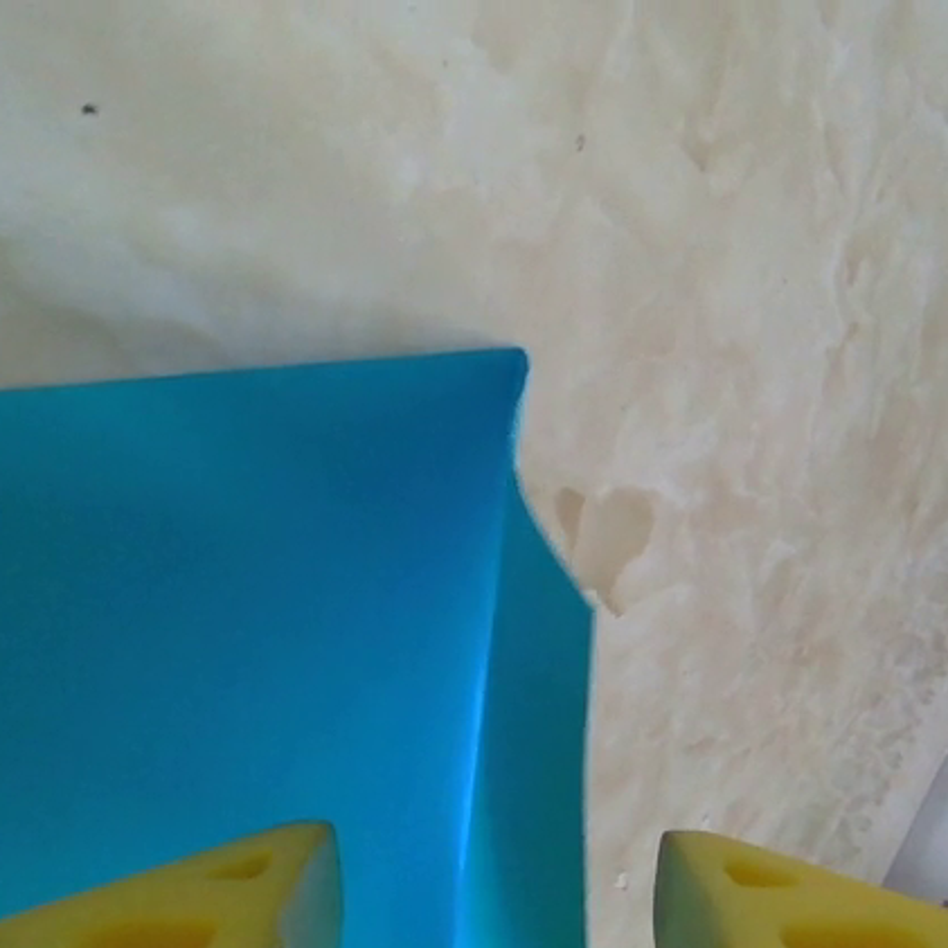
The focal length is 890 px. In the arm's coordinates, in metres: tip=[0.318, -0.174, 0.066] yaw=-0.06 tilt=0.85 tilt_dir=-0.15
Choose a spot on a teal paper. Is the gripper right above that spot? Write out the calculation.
Teal paper: at (158, 620)
Spot straight below the gripper: (225, 673)
Offset right in the image ≈ -0.007 m
Offset up in the image ≈ 0.013 m
Image right, in the arm's axes = (cos(yaw), sin(yaw)) = (cos(-0.06), sin(-0.06)) = (0.998, -0.060)
Image up, in the arm's axes = (-sin(yaw), cos(yaw)) = (0.060, 0.998)
Move = offset right × image right + offset up × image up = -0.007 × (0.998, -0.060) + 0.013 × (0.060, 0.998) = (-0.006, 0.013) m
New position = tip + move = (0.318, -0.174) + (-0.006, 0.013) = (0.312, -0.161) m
Distance to move = √((-0.006)² + 0.013²) = 0.014 m
Lined up (within 0.02 m)? 0.014 < 0.02, so yes
